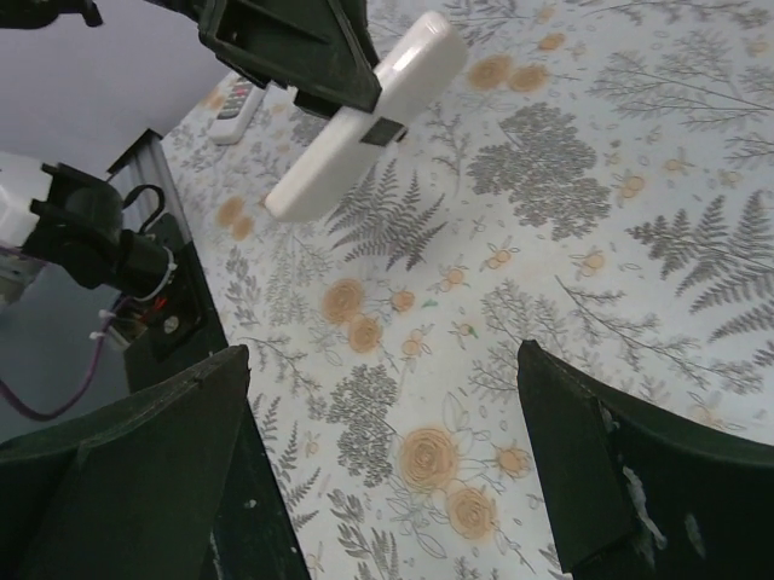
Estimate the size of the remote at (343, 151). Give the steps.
True size ~ 12.7 cm
Edge pixels: (281, 220), (453, 29)
Size in pixels = sqrt((453 - 281)**2 + (220 - 29)**2) = 257 px
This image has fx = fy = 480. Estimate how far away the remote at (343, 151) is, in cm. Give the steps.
Depth = focal length * true size / size in pixels = 480 * 12.7 / 257 = 23.7 cm
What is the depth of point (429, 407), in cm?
31.3
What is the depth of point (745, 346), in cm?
24.2
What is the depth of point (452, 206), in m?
0.373
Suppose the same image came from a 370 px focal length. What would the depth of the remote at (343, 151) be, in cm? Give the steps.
Depth = focal length * true size / size in pixels = 370 * 12.7 / 257 = 18.3 cm
